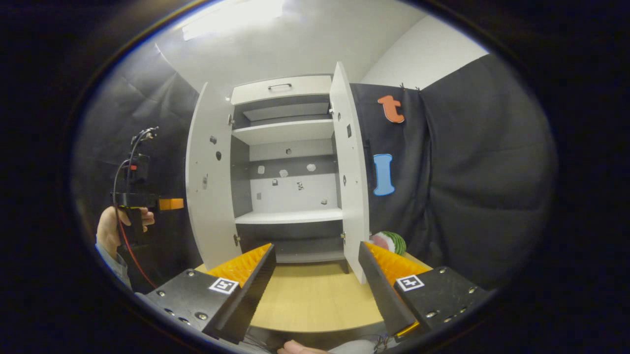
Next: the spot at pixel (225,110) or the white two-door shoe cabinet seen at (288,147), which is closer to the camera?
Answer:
the spot at pixel (225,110)
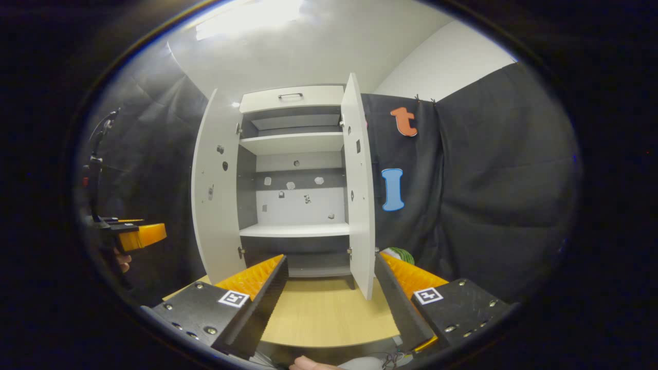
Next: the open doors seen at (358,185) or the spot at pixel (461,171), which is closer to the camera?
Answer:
the open doors seen at (358,185)
